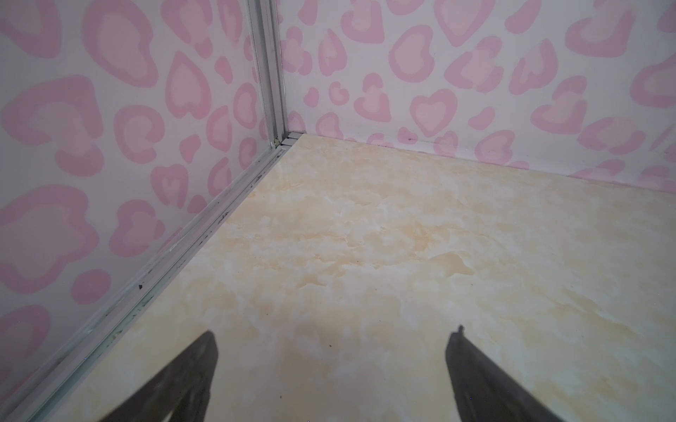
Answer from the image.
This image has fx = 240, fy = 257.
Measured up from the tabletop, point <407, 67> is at 11.4 centimetres.
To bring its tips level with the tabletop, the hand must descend 10.4 centimetres.
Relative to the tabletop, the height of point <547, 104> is 8.2 centimetres.
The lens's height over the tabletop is 20.4 centimetres.
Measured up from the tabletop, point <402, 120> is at 3.5 centimetres.
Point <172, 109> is 9.6 centimetres above the tabletop.
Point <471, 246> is 0.0 centimetres above the tabletop.
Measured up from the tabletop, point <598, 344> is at 0.0 centimetres.
